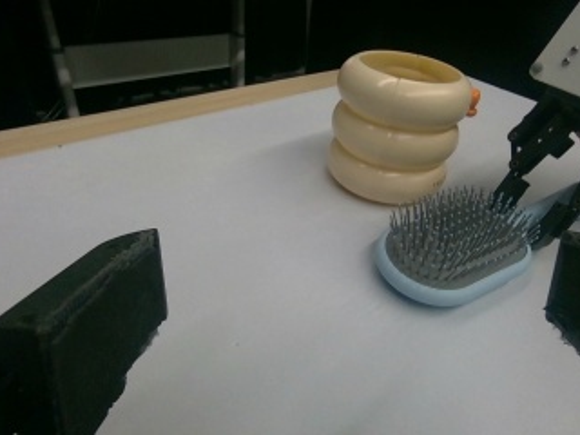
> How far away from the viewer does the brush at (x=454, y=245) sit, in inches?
approximately 9.2 in
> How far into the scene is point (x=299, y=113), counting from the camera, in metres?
approximately 0.444 m
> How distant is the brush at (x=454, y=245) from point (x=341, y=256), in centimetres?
approximately 7.3 cm
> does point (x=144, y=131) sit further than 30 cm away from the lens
yes
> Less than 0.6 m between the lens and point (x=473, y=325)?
yes
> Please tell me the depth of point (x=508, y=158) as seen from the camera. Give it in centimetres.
approximately 40.8 cm
